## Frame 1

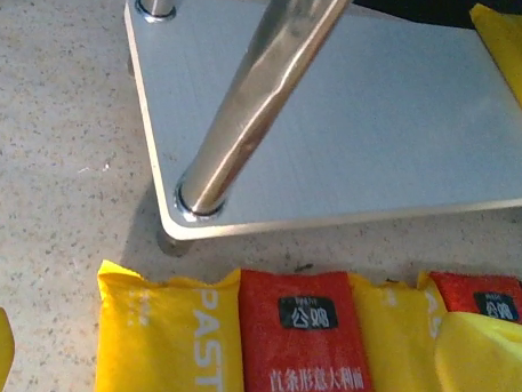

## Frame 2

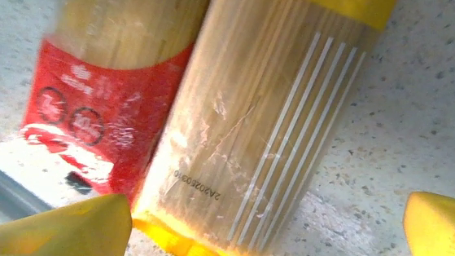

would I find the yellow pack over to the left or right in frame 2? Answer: right
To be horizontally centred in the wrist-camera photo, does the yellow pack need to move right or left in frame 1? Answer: right
